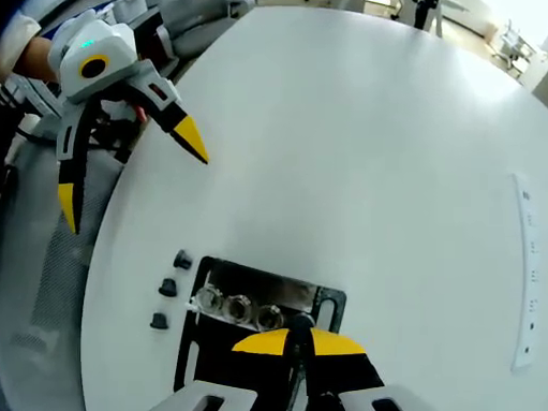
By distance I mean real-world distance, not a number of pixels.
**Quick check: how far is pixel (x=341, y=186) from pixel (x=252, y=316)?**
~15.1 centimeters

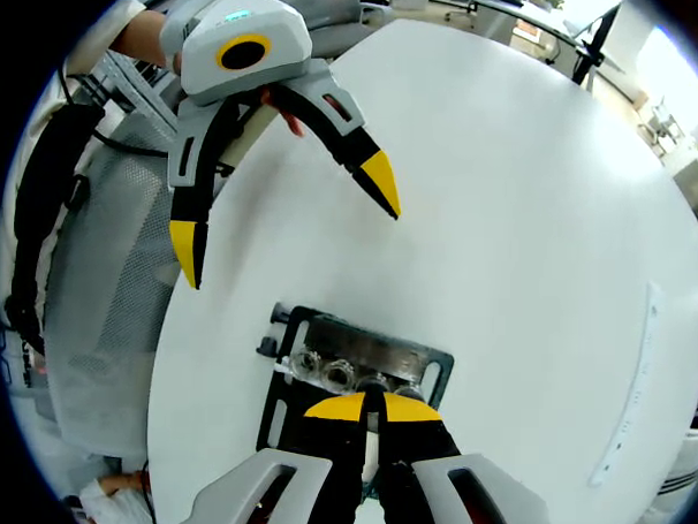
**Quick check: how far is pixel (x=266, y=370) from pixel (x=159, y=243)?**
~20.7 centimeters

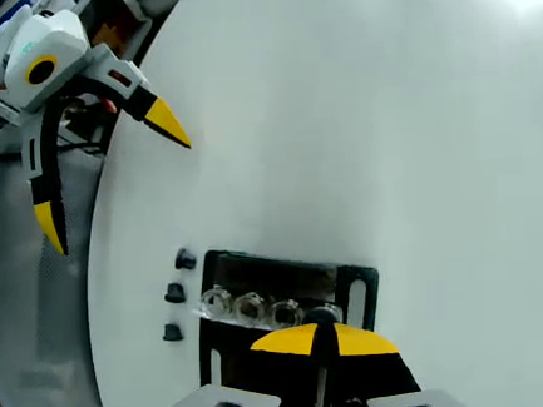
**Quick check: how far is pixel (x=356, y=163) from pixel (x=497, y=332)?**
~19.1 centimeters

